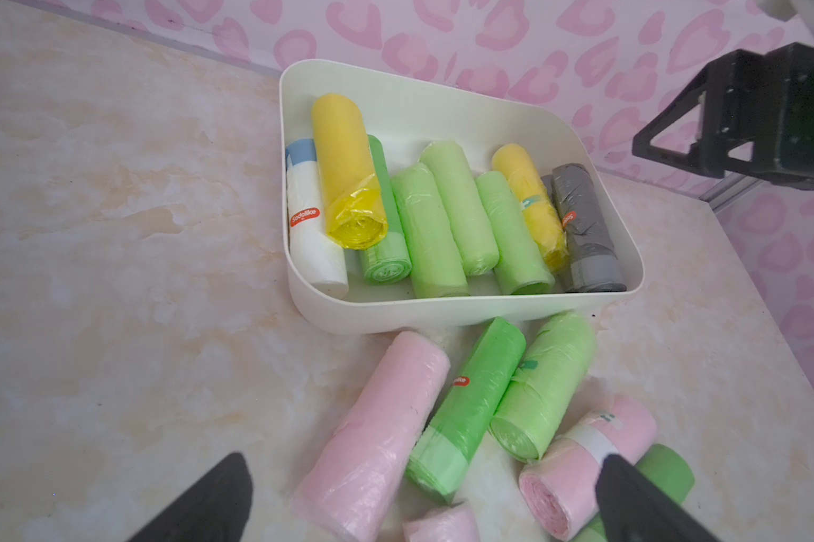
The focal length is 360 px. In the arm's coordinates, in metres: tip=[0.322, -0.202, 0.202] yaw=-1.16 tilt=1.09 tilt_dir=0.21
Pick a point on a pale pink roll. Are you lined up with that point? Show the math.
Pale pink roll: pixel (344, 495)
Where the gripper would land if lowered vertically: (333, 498)
Error right in the picture ≈ 0.006 m
Error up in the picture ≈ 0.002 m
Picture right, in the arm's axes = (cos(yaw), sin(yaw)) = (cos(-1.16), sin(-1.16)) = (0.399, -0.917)
Picture up, in the arm's axes = (-sin(yaw), cos(yaw)) = (0.917, 0.399)
Move = error right × picture right + error up × picture up = 0.006 × (0.399, -0.917) + 0.002 × (0.917, 0.399) = (0.004, -0.005) m
Target = tip + move = (0.322, -0.202) + (0.004, -0.005) = (0.326, -0.207) m
Distance to move = √(0.004² + (-0.005)²) = 0.006 m
Lined up (within 0.02 m)? 0.006 < 0.02, so yes
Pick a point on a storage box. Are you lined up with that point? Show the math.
Storage box: pixel (414, 112)
Where the gripper would land if lowered vertically: (333, 498)
Error right in the picture ≈ 0.042 m
Error up in the picture ≈ 0.365 m
Picture right, in the arm's axes = (cos(yaw), sin(yaw)) = (cos(-1.16), sin(-1.16)) = (0.399, -0.917)
Picture up, in the arm's axes = (-sin(yaw), cos(yaw)) = (0.917, 0.399)
Move = error right × picture right + error up × picture up = 0.042 × (0.399, -0.917) + 0.365 × (0.917, 0.399) = (0.351, 0.107) m
Target = tip + move = (0.322, -0.202) + (0.351, 0.107) = (0.673, -0.095) m
Distance to move = √(0.351² + 0.107²) = 0.367 m
Lined up (within 0.02 m)? 0.367 ≥ 0.02, so no
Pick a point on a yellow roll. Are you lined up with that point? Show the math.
Yellow roll: pixel (351, 189)
Where the gripper would land if lowered vertically: (333, 498)
Error right in the picture ≈ -0.020 m (as if seen from straight overhead; perspective puts the point's pixel right of the landing spot)
Error up in the picture ≈ 0.187 m
Picture right, in the arm's axes = (cos(yaw), sin(yaw)) = (cos(-1.16), sin(-1.16)) = (0.399, -0.917)
Picture up, in the arm's axes = (-sin(yaw), cos(yaw)) = (0.917, 0.399)
Move = error right × picture right + error up × picture up = -0.020 × (0.399, -0.917) + 0.187 × (0.917, 0.399) = (0.163, 0.093) m
Target = tip + move = (0.322, -0.202) + (0.163, 0.093) = (0.485, -0.109) m
Distance to move = √(0.163² + 0.093²) = 0.188 m
Lined up (within 0.02 m)? 0.188 ≥ 0.02, so no
